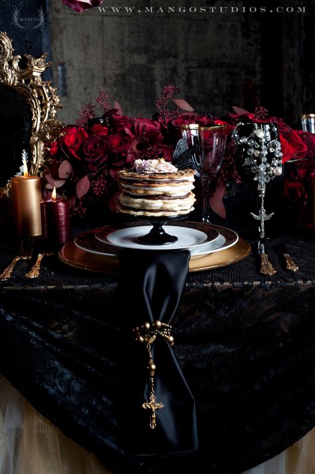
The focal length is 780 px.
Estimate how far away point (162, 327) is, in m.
1.233
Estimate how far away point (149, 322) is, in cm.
122.6
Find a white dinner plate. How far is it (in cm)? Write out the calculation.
Location: (195, 250)
Opposite edges: (74, 241), (238, 238)
Size in pixels = √((238 - 74)² + (241 - 238)²) = 164 px
Physical size ≈ 28.5 cm
Depth = focal length · physical size / size in pixels = 780 · 28.5 / 164 = 135.5 cm
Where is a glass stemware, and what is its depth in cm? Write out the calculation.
Location: (260, 160)
Opposite edges: (256, 123), (264, 237)
Size in pixels = √((264 - 256)² + (237 - 123)²) = 114 px
Physical size ≈ 21.1 cm
Depth = focal length · physical size / size in pixels = 780 · 21.1 / 114 = 144.4 cm
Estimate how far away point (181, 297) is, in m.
1.237
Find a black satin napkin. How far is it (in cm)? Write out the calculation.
Location: (172, 389)
Opposite edges: (146, 249), (162, 453)
Size in pixels = √((162 - 146)² + (453 - 249)²) = 205 px
Physical size ≈ 32.4 cm
Depth = focal length · physical size / size in pixels = 780 · 32.4 / 205 = 123.3 cm
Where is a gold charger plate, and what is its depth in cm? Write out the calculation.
Location: (112, 261)
Opposite edges: (60, 259), (249, 253)
Size in pixels = √((249 - 60)² + (259 - 253)²) = 189 px
Physical size ≈ 32.0 cm
Depth = focal length · physical size / size in pixels = 780 · 32.0 / 189 = 132.1 cm
